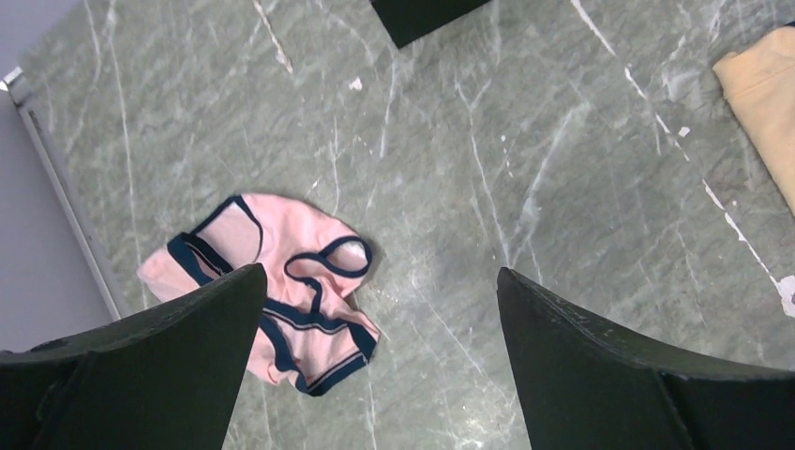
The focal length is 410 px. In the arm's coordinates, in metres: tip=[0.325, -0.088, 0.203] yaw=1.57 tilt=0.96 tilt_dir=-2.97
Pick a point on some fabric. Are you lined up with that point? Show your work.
Fabric: at (316, 339)
Where the gripper would land if lowered vertically: (446, 261)
Gap right in the picture ≈ -0.108 m
Gap up in the picture ≈ -0.068 m
Picture right, in the arm's axes = (cos(yaw), sin(yaw)) = (cos(1.57), sin(1.57)) = (0.001, 1.000)
Picture up, in the arm's axes = (-sin(yaw), cos(yaw)) = (-1.000, 0.001)
Move = gap right × picture right + gap up × picture up = -0.108 × (0.001, 1.000) + (-0.068) × (-1.000, 0.001) = (0.068, -0.108) m
Target = tip + move = (0.325, -0.088) + (0.068, -0.108) = (0.393, -0.196) m
Length of the move = √(0.068² + (-0.108)²) = 0.128 m
Lined up (within 0.02 m)? 0.128 ≥ 0.02, so no
